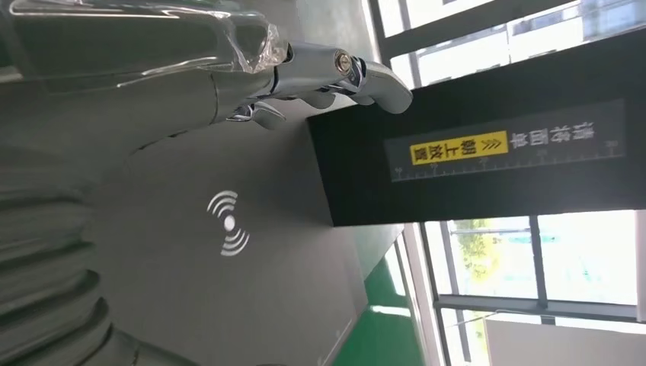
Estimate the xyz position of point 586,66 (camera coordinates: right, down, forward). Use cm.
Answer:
(21.4, -9.8, 26.5)

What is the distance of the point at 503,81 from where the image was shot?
0.297 metres

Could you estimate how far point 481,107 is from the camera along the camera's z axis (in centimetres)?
31.1

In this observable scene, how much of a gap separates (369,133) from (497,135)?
0.132m

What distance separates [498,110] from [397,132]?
0.100m

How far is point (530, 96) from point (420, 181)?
13.1 centimetres

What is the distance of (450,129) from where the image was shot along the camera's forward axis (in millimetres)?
331

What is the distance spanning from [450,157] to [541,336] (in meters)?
3.357

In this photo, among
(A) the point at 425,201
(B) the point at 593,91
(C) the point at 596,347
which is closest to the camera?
(B) the point at 593,91

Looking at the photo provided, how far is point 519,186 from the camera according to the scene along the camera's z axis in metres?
0.314

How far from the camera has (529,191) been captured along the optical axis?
0.311 meters

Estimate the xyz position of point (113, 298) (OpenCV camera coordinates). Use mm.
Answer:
(-119, 63, 182)

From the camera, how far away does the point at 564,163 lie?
0.291 metres

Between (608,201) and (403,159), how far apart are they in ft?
0.606

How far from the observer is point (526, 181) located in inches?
12.20

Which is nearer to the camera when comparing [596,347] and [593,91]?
[593,91]

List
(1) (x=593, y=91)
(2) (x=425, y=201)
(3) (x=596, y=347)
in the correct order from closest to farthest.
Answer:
1. (1) (x=593, y=91)
2. (2) (x=425, y=201)
3. (3) (x=596, y=347)

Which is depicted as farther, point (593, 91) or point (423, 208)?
point (423, 208)

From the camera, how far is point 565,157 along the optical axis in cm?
28.9

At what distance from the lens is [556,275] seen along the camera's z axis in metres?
2.904

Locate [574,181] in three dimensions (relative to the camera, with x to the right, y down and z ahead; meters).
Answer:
(0.223, -0.005, 0.290)

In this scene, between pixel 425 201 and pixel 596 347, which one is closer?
pixel 425 201

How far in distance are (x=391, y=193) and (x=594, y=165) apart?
188mm
